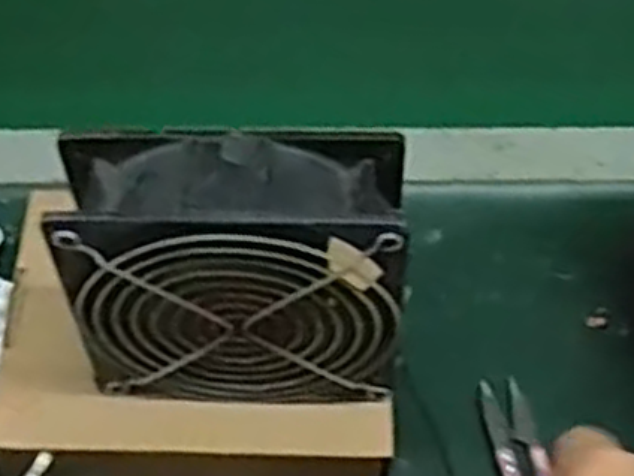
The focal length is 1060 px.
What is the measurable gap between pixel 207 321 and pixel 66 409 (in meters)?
0.085

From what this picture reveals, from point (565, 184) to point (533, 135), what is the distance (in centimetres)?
3.5

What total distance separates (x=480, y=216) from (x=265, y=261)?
22.2cm

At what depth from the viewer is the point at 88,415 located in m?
0.425

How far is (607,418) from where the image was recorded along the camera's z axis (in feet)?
1.593

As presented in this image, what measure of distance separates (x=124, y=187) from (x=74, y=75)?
11.86 inches

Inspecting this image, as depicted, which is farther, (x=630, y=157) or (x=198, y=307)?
(x=630, y=157)

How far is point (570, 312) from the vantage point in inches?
20.52

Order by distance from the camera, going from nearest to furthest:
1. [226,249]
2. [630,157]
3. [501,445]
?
1. [226,249]
2. [501,445]
3. [630,157]

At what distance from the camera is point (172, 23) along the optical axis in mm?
655

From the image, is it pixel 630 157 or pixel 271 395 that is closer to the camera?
pixel 271 395

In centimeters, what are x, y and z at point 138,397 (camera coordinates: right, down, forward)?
(-7.2, 6.4, 42.9)

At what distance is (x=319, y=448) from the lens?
42.4 centimetres

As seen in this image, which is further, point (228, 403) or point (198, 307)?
point (228, 403)

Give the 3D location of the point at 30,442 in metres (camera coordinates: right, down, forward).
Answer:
(-0.114, 0.081, 0.421)

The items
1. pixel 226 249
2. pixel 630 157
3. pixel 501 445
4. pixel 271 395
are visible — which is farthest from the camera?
pixel 630 157

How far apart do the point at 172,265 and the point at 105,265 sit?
0.073ft

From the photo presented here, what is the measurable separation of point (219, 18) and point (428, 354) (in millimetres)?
267

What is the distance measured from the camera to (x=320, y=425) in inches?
16.82

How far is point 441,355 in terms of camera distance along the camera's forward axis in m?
0.504

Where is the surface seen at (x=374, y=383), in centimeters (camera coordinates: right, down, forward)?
(2.3, 5.8, 42.6)

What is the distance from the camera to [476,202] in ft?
1.816

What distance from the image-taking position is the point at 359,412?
427 mm
